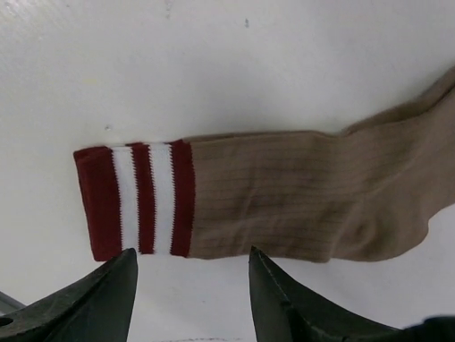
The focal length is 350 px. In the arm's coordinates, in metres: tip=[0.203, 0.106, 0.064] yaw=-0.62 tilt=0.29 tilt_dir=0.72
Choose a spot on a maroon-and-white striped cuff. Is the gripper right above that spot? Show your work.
Maroon-and-white striped cuff: pixel (138, 185)
Going straight down, the gripper lands at: (189, 194)
Error right in the image ≈ -0.027 m
Error up in the image ≈ 0.008 m
Image right, in the arm's axes = (cos(yaw), sin(yaw)) = (cos(-0.62), sin(-0.62)) = (0.814, -0.581)
Image up, in the arm's axes = (-sin(yaw), cos(yaw)) = (0.581, 0.814)
Move = error right · image right + error up · image up = -0.027 · (0.814, -0.581) + 0.008 · (0.581, 0.814) = (-0.017, 0.022) m
Goal = tip + move = (0.203, 0.106) + (-0.017, 0.022) = (0.186, 0.128) m
Length of the move = √((-0.017)² + 0.022²) = 0.028 m
Lined up (within 0.02 m)? 0.028 ≥ 0.02, so no
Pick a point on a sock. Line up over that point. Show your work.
Sock: pixel (352, 194)
Going straight down, the gripper lands at: (189, 194)
Error right in the image ≈ 0.092 m
Error up in the image ≈ -0.003 m
Image right, in the arm's axes = (cos(yaw), sin(yaw)) = (cos(-0.62), sin(-0.62)) = (0.814, -0.581)
Image up, in the arm's axes = (-sin(yaw), cos(yaw)) = (0.581, 0.814)
Move = error right · image right + error up · image up = 0.092 · (0.814, -0.581) + (-0.003) · (0.581, 0.814) = (0.073, -0.056) m
Goal = tip + move = (0.203, 0.106) + (0.073, -0.056) = (0.276, 0.050) m
Length of the move = √(0.073² + (-0.056)²) = 0.092 m
Lined up already (within 0.02 m)? 0.092 ≥ 0.02, so no
